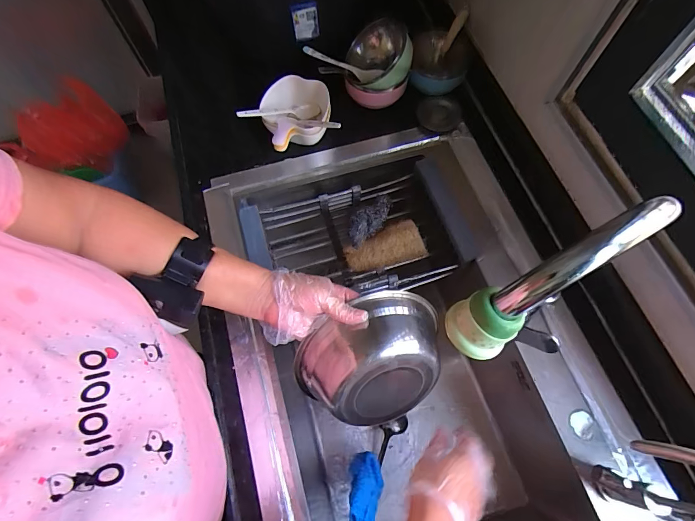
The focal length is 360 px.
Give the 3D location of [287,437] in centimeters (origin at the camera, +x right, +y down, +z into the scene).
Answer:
(-8.3, 24.6, 50.6)

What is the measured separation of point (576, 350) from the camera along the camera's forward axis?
1.780 ft

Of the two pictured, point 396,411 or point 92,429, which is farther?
point 396,411

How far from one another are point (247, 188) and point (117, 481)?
0.531 meters

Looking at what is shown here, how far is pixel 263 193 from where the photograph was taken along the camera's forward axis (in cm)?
66.6

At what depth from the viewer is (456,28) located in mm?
676

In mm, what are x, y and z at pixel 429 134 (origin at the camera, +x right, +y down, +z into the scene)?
(157, -242, 697)

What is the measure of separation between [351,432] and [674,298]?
0.539m

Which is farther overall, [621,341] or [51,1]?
[51,1]

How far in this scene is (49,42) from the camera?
1.383m

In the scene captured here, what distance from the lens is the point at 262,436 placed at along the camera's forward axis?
0.499m

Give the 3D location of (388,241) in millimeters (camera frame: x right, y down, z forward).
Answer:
(70, -33, 628)

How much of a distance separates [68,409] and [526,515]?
67.3 centimetres

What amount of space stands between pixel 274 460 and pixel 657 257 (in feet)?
1.825

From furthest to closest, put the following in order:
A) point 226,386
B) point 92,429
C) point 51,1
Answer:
point 51,1 → point 226,386 → point 92,429

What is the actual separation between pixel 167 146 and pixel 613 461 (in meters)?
1.782

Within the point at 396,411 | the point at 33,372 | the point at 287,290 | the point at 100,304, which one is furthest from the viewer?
the point at 396,411

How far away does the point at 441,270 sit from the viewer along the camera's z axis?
0.627m

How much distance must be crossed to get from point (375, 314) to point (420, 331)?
0.061 m

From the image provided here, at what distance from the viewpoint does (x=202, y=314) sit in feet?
1.832

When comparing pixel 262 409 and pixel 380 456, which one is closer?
pixel 262 409

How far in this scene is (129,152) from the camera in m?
1.613

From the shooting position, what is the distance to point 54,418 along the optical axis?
20.6 centimetres
